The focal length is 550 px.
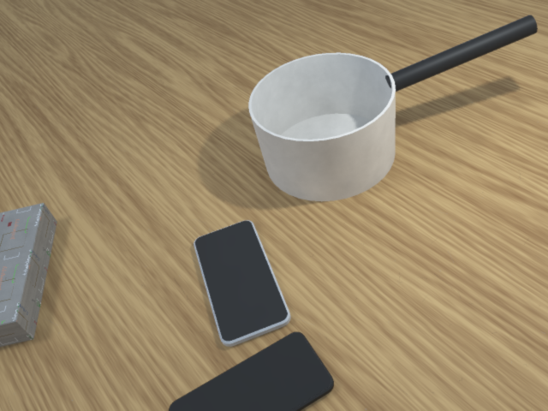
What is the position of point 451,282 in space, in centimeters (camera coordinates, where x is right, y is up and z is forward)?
(17.5, -7.6, 53.6)

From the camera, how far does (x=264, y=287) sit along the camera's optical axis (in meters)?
0.564

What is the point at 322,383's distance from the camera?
0.481 metres

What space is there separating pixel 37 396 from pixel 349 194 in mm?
389

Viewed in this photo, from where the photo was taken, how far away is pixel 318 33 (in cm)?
91.0

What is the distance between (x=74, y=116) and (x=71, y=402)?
49.4 centimetres

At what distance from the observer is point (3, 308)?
22.50 inches

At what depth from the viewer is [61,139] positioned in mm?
833

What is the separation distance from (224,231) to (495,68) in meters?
0.446

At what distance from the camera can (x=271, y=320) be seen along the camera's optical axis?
0.534 meters

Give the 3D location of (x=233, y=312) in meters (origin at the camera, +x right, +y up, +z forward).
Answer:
(-0.041, -0.107, 0.550)

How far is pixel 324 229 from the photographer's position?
614 mm

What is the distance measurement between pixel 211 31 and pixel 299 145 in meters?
0.493

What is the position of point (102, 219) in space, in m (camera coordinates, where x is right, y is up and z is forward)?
(-0.217, -0.018, 0.693)

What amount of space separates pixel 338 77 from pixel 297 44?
22.4cm

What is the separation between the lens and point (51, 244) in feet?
2.215

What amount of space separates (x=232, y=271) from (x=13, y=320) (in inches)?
8.93

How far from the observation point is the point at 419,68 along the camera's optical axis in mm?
622
